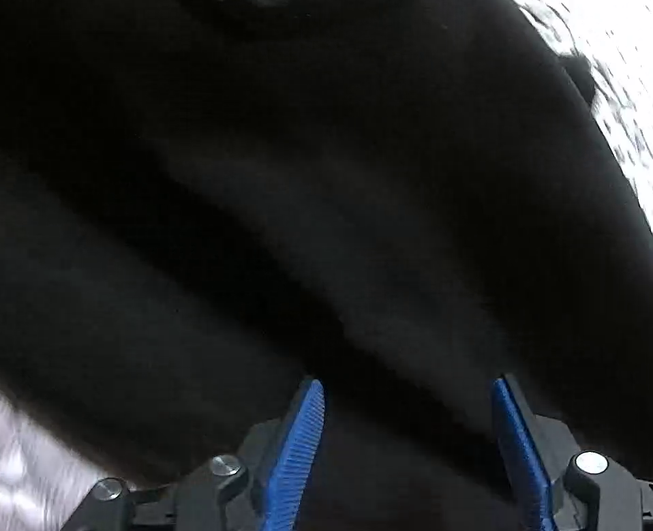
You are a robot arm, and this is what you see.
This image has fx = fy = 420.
Estimate how far from the lens the point at (x=237, y=328) is. Use cm. 12.8
I'm trying to figure out if the point at (x=122, y=256) or the point at (x=339, y=198) is closer to the camera. Which? point at (x=122, y=256)
Of the two, the point at (x=490, y=179) and the point at (x=175, y=228), which is closest to the camera? point at (x=175, y=228)
What is the distance between the camera and the point at (x=332, y=466)? Use cm. 13.0
For this image, determine the depth of the point at (x=446, y=395). Use cm. 14.1
